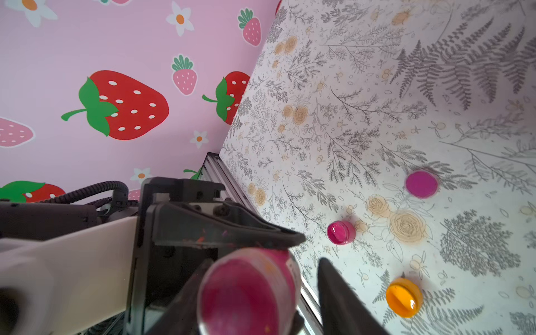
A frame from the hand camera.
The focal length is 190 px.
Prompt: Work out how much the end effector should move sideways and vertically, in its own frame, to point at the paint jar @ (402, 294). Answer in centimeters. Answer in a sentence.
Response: The alignment correction needed for the paint jar @ (402, 294) in the tool frame is 16.4 cm to the right and 14.2 cm down.

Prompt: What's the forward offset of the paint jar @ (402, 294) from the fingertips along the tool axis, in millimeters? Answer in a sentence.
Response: In the pointing direction, the distance still to close between the jaws and the paint jar @ (402, 294) is 74 mm.

